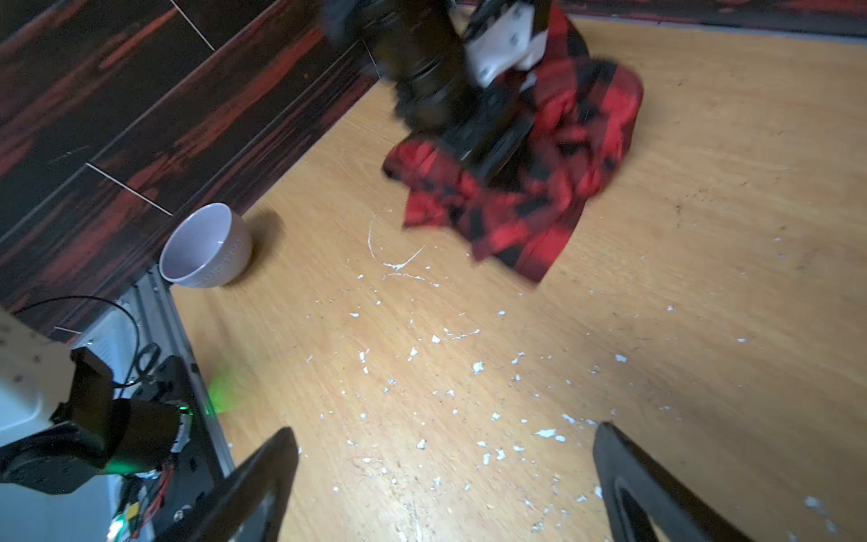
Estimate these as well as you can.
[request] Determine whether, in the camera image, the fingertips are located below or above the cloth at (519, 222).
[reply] below
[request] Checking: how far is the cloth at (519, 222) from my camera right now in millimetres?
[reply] 306 mm
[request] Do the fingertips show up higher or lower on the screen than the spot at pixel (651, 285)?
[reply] lower
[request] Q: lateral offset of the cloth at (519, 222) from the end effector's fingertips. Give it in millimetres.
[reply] right 86 mm
